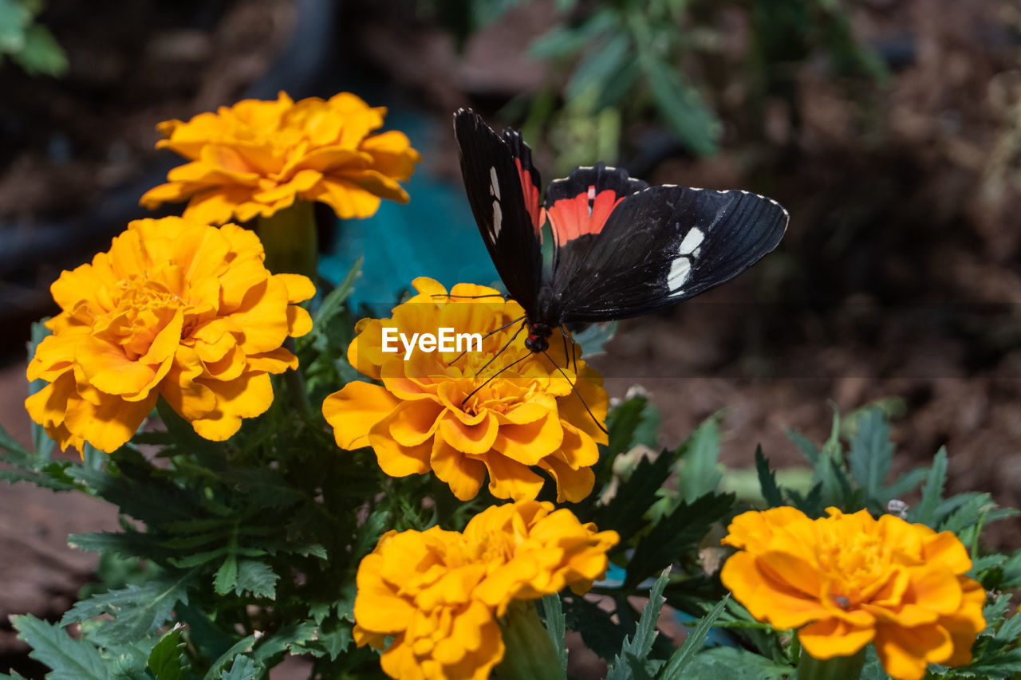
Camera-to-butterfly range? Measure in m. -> 0.273 meters
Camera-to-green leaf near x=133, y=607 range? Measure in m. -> 0.258 meters
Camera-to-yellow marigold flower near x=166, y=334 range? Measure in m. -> 0.236 meters
